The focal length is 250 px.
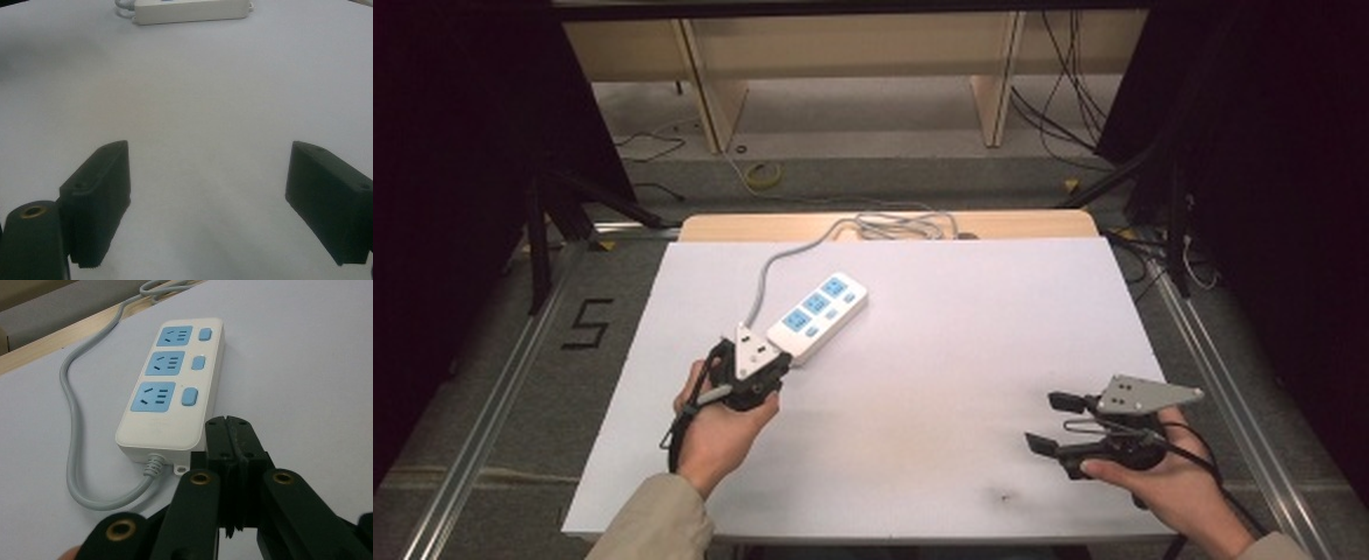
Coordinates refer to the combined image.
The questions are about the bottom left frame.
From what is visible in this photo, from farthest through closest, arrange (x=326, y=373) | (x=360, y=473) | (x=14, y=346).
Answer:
1. (x=14, y=346)
2. (x=326, y=373)
3. (x=360, y=473)

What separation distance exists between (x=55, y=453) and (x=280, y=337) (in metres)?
0.262

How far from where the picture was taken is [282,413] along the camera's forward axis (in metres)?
0.218

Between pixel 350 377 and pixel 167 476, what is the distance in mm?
191

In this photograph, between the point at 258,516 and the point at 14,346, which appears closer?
the point at 258,516

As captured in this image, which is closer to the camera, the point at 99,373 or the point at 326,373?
the point at 326,373

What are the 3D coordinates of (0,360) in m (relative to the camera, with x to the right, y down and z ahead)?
(-0.286, -0.091, 0.411)

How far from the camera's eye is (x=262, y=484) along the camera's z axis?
0.234ft

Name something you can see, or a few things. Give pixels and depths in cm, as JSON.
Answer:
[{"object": "power strip", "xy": [174, 390], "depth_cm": 22.1}]

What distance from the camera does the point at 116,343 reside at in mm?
336

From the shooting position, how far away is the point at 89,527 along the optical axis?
19.4cm

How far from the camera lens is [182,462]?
7.78 inches

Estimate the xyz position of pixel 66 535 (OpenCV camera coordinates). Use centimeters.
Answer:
(-8.9, 8.7, 19.5)

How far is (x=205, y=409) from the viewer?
0.203 meters

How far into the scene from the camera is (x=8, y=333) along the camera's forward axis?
186.0 centimetres

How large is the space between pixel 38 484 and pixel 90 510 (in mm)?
61

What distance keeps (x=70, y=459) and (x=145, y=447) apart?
7.7cm

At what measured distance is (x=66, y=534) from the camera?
19.5 cm
